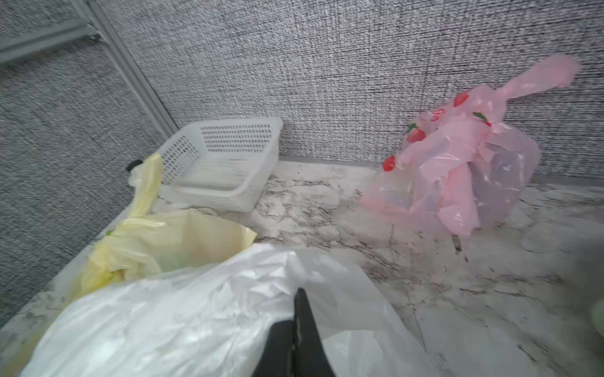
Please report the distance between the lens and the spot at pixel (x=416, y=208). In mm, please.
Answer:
323 millimeters.
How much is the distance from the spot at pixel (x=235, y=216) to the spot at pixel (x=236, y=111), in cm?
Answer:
28.4 centimeters.
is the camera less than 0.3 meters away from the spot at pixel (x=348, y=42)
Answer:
Nope.
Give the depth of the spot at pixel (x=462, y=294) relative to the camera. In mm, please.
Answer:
304 millimeters.
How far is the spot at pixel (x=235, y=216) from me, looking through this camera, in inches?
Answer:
20.5 inches.
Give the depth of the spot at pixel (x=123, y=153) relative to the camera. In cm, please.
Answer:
67.6 centimeters.
